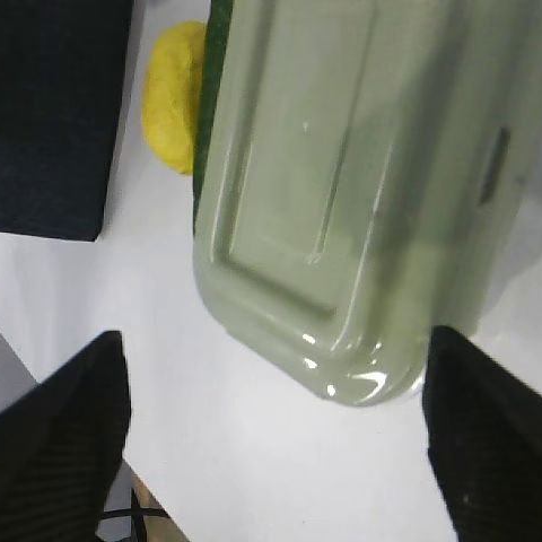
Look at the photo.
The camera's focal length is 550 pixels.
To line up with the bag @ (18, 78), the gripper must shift left.
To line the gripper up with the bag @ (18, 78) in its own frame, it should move 14 centimeters to the left and 3 centimeters up.
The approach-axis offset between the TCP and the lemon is 16 centimeters.
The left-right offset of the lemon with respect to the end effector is 4 centimeters to the left.
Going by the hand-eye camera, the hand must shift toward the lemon up.
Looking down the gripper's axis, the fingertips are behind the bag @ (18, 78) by 23 centimeters.
